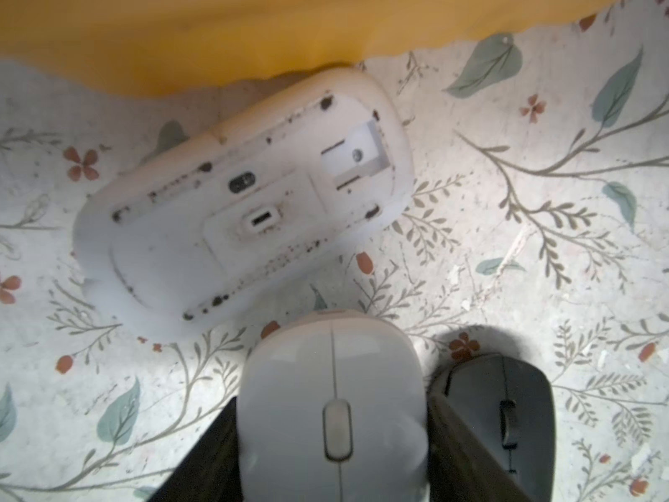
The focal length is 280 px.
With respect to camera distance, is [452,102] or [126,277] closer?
[126,277]

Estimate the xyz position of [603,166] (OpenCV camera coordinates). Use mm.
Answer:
(119, -35, 125)

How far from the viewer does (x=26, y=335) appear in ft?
0.360

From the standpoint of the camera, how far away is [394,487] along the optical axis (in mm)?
65

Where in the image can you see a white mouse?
[331, 369]

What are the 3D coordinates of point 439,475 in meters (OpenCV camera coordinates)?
(0.024, 0.048, 0.064)

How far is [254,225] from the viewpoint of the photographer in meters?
0.088

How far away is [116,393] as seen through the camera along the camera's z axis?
0.386ft

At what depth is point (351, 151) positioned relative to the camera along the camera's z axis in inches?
3.50

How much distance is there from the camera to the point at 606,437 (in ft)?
0.500

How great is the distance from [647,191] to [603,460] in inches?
5.36

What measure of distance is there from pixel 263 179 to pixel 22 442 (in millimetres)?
147

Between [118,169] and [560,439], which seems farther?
[560,439]

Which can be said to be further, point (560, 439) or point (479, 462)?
point (560, 439)

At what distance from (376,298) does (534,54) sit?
11.3 centimetres

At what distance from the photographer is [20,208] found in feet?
0.334

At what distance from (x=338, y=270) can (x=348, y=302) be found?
0.047 ft

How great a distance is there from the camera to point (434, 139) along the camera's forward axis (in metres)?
0.114
